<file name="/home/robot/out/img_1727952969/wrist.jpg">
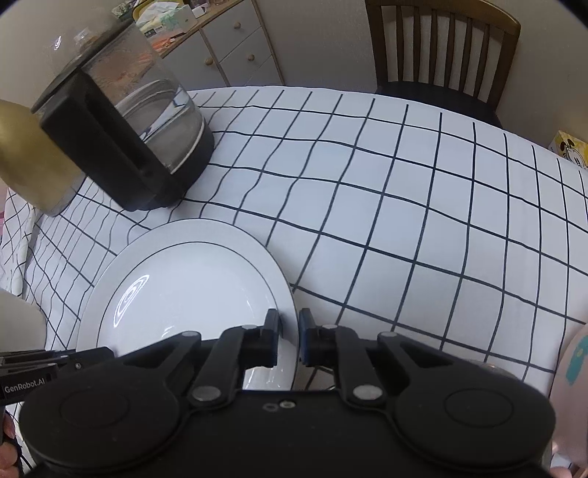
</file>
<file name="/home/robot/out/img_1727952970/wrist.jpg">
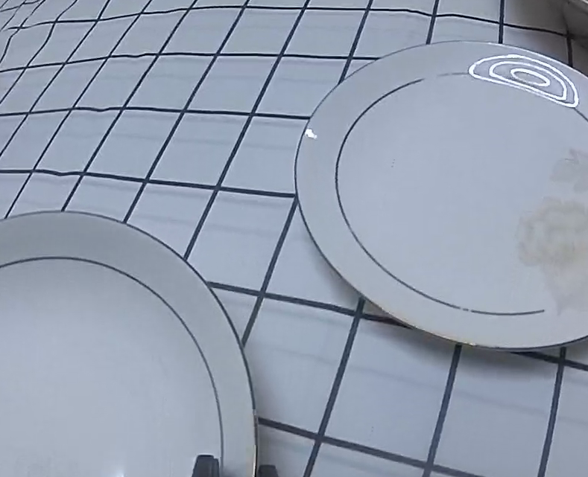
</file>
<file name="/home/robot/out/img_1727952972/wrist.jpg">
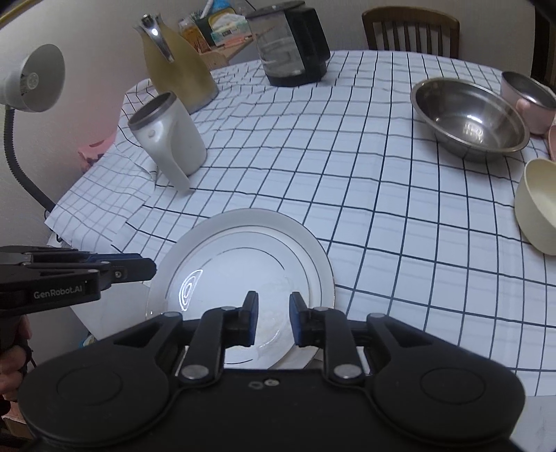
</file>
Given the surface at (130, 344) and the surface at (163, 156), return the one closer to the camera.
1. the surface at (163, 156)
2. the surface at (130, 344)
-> 2. the surface at (130, 344)
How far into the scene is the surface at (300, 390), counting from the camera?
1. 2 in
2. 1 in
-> 1. 2 in
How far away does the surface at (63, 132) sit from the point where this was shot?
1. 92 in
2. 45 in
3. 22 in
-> 3. 22 in
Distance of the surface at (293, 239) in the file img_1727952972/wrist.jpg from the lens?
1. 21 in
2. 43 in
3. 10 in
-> 3. 10 in
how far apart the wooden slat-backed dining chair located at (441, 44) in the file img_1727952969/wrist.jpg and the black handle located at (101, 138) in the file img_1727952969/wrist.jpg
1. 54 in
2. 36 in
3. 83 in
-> 2. 36 in
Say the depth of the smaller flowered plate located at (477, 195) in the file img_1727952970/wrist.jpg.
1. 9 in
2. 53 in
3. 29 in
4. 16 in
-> 1. 9 in
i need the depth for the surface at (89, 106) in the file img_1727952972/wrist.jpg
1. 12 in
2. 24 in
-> 2. 24 in
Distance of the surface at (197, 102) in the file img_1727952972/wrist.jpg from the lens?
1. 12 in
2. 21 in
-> 2. 21 in
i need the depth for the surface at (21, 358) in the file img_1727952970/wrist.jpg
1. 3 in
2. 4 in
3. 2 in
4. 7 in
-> 4. 7 in
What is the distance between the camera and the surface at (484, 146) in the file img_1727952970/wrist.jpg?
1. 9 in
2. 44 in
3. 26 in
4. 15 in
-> 1. 9 in
